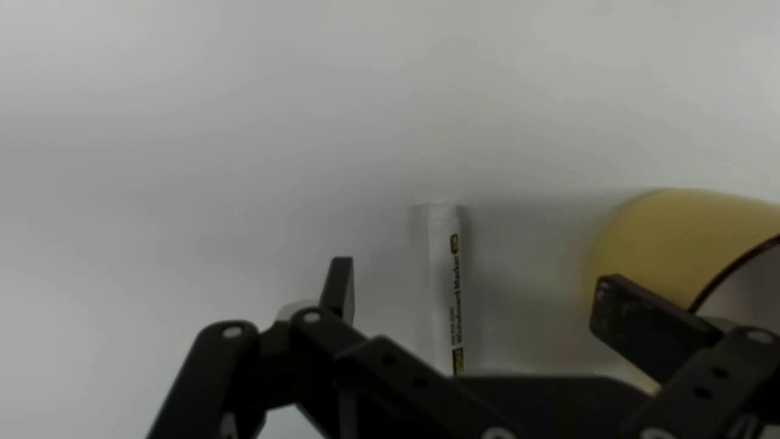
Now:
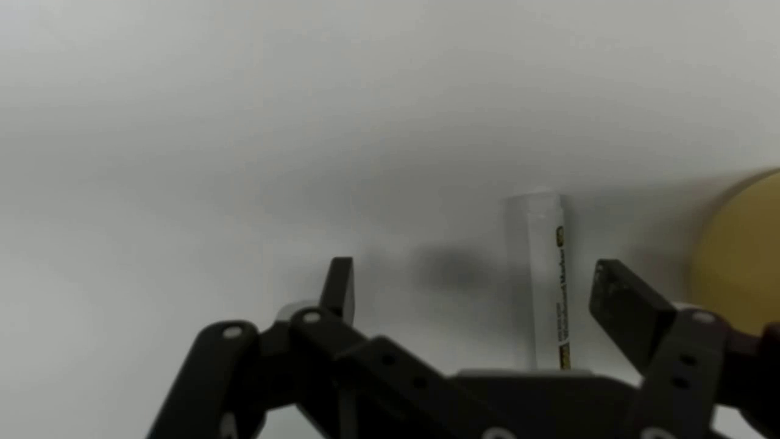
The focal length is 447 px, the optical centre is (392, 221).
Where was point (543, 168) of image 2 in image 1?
[442, 176]
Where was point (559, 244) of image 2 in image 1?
[453, 251]
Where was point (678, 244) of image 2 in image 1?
[571, 257]
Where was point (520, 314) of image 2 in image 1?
[422, 319]
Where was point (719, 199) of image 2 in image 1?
[608, 215]
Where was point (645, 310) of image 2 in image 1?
on the gripper
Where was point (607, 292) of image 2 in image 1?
on the gripper
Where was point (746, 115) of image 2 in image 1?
[630, 136]
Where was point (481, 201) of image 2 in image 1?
[383, 204]
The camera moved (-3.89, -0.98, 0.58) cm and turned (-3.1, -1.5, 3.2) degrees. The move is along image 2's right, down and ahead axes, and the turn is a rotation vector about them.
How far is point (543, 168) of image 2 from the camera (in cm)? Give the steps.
Match in image 1: (442, 176)
Lens distortion: small
With the camera's turn undone = (442, 176) rotated by (3.1, 1.5, -3.2) degrees = (451, 148)
Disparity in x = 451 - 543 = -92 px
Pixels from centre = 451 - 392 = 59 px
Depth = (focal length × move right - pixels from centre × move ahead) / disparity = (447 × (-3.89) - 59 × 0.58) / (-92) = (-1738.83 - 34.22) / (-92) = -1773.05 / (-92) = 19.3 cm
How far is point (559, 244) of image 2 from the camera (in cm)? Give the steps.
Match in image 1: (453, 251)
Lens distortion: small
With the camera's turn undone = (453, 251) rotated by (3.1, 1.5, -3.2) degrees = (466, 223)
Disparity in x = 466 - 559 = -93 px
Pixels from centre = 466 - 392 = 74 px
Depth = (focal length × move right - pixels from centre × move ahead) / disparity = (447 × (-3.89) - 74 × 0.58) / (-93) = (-1738.83 - 42.92) / (-93) = -1781.75 / (-93) = 19.2 cm
